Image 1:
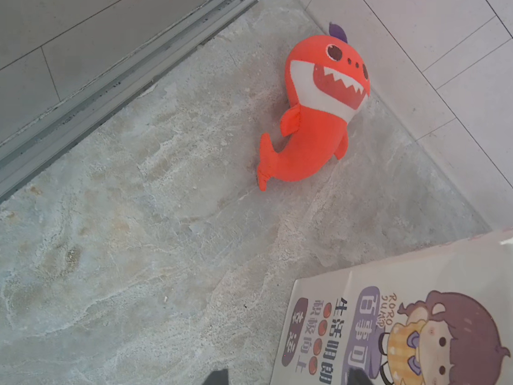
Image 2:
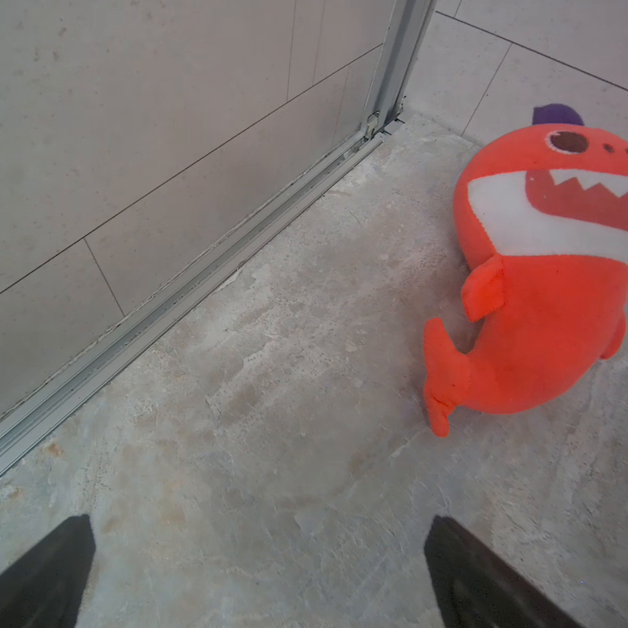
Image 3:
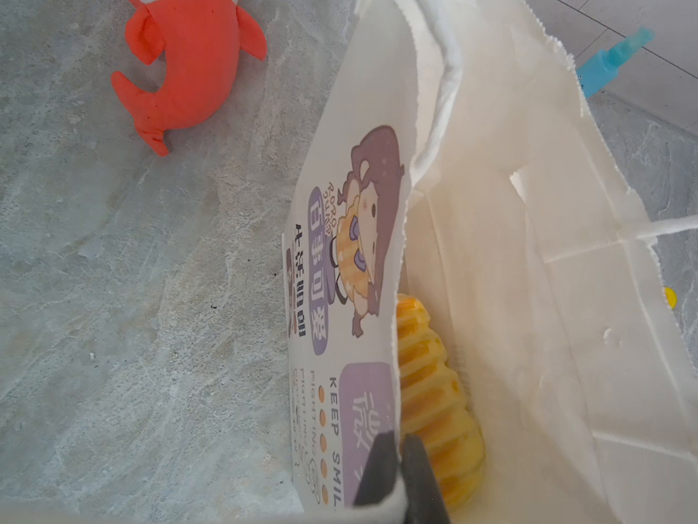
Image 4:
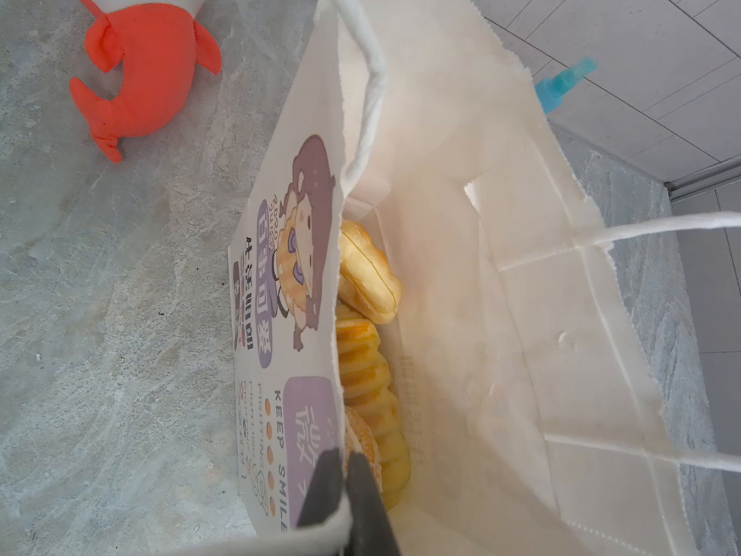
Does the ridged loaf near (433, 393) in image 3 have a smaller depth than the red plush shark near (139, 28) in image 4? Yes
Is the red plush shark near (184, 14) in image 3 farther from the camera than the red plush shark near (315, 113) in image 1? No
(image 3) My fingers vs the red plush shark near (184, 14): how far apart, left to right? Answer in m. 0.166 m left
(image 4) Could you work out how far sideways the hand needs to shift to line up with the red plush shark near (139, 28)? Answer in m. 0.162 m left
